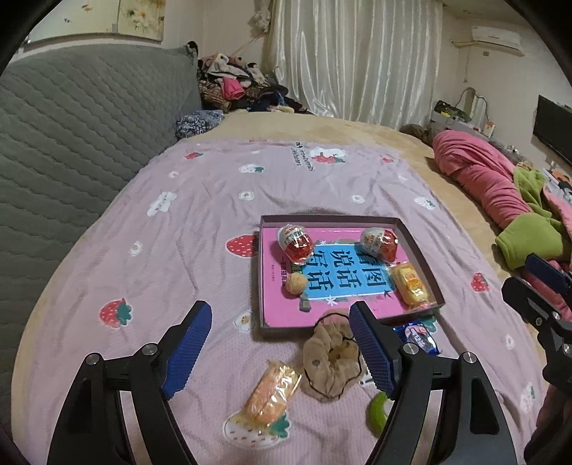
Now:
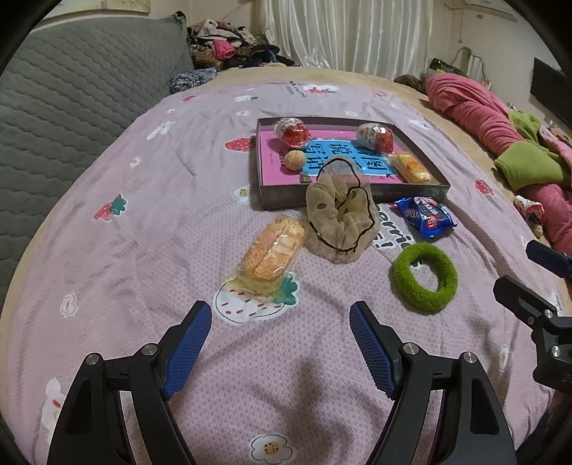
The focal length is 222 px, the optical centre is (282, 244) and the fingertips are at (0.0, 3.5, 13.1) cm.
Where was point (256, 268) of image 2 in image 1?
[257, 415]
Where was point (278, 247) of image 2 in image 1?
[275, 398]
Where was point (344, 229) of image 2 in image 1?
[334, 376]
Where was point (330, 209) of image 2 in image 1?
[324, 364]
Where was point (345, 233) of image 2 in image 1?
[334, 380]
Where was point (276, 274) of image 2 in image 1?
[273, 420]
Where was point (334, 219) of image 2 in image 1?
[326, 368]
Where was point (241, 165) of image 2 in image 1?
[243, 278]
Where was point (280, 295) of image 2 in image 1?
[275, 429]
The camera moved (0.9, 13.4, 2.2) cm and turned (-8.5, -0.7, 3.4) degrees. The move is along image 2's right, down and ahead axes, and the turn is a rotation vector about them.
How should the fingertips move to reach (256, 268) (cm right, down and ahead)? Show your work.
Match in image 1: (257, 415)
Lens distortion: too large to triangulate
Estimated depth ≈ 18.7 cm
Right of the camera = (x − centre x) × depth ÷ focal length = (256 − 282) × 18.7 ÷ 222 = -2.2 cm
Down from the camera = (y − centre y) × depth ÷ focal length = (268 − 244) × 18.7 ÷ 222 = 2.0 cm
Offset = (right, down, depth) − fingertips = (-2.2, 2.0, 18.7) − (0.0, 3.5, 13.1) = (-2.2, -1.5, 5.6) cm
Is that point where the fingertips would close? no
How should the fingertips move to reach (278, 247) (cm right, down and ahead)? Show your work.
Match in image 1: (275, 398)
Lens distortion: too large to triangulate
Estimated depth ≈ 20.1 cm
Right of the camera = (x − centre x) × depth ÷ focal length = (278 − 282) × 20.1 ÷ 222 = -0.4 cm
Down from the camera = (y − centre y) × depth ÷ focal length = (247 − 244) × 20.1 ÷ 222 = 0.3 cm
Offset = (right, down, depth) − fingertips = (-0.4, 0.3, 20.1) − (0.0, 3.5, 13.1) = (-0.4, -3.2, 7.0) cm
Is that point where the fingertips would close? no
